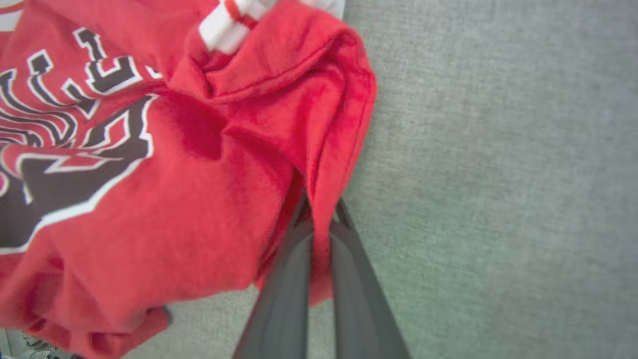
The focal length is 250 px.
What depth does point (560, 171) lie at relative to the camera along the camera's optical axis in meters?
0.093

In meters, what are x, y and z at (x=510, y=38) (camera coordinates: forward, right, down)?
(0.097, 0.080, -0.057)

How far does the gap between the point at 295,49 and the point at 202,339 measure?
15.2cm

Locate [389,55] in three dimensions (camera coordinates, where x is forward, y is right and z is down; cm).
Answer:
(10.4, 3.1, -5.3)

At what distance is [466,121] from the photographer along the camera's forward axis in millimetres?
99

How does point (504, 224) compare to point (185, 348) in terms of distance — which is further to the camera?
point (185, 348)

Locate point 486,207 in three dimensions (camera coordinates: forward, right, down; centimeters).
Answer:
(9.8, 6.9, 1.2)

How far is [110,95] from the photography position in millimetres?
118

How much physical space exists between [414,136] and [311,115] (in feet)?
0.149

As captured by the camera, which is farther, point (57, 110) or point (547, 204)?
point (57, 110)

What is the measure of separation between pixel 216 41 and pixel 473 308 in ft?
0.472

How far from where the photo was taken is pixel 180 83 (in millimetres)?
87

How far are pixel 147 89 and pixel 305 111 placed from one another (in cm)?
8.2

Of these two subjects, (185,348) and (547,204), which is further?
(185,348)

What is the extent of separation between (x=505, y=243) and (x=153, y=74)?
0.552ft

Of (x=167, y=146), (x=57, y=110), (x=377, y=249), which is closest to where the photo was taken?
(x=167, y=146)

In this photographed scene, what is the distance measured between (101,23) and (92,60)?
0.030m

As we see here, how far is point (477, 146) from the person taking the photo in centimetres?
9.8

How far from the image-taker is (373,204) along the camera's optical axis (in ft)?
0.349

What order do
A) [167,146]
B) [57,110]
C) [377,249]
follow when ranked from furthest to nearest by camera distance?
[57,110], [377,249], [167,146]

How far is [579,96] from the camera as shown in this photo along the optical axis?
92 millimetres

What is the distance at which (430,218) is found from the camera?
0.102 metres

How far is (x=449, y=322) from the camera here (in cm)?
10.3
